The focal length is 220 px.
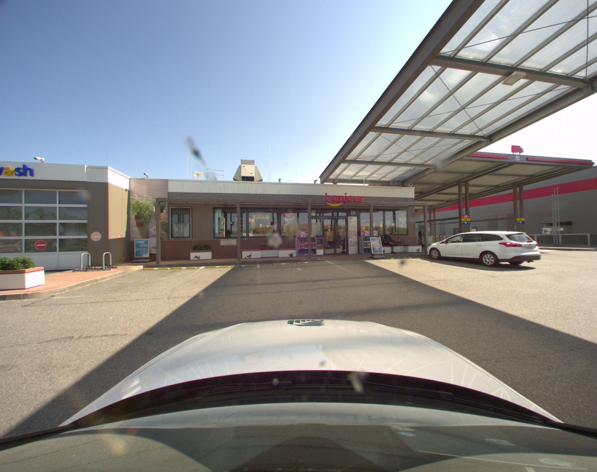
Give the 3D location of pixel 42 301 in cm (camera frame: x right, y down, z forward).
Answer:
(-604, 152, 519)

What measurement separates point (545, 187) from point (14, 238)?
40.5 metres

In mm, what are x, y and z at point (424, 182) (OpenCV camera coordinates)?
(10951, -4617, 20038)

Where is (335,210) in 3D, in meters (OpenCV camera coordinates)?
(2.45, -1.74, 16.69)

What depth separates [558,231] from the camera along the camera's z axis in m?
22.6

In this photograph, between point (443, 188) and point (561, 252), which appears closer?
point (561, 252)

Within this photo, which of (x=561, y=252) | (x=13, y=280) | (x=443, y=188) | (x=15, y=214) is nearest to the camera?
(x=13, y=280)

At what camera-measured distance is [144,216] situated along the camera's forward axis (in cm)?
1173

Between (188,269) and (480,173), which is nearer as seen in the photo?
(188,269)

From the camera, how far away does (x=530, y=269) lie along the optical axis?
28.2 ft

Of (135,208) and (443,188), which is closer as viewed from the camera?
(135,208)

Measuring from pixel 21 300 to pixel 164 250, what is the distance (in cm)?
670

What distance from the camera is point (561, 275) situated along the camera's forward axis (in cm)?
743

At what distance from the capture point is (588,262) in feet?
32.8

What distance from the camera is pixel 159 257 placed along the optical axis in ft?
34.6

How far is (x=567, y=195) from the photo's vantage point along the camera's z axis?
2179cm

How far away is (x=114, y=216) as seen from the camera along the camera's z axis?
10.3 meters

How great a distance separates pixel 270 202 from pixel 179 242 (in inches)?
214

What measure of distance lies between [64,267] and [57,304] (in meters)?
6.82

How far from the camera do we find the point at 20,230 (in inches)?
439

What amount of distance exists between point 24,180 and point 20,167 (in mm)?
532

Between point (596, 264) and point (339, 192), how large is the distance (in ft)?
39.0

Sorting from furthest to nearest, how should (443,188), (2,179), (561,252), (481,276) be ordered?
(443,188) > (561,252) > (2,179) > (481,276)
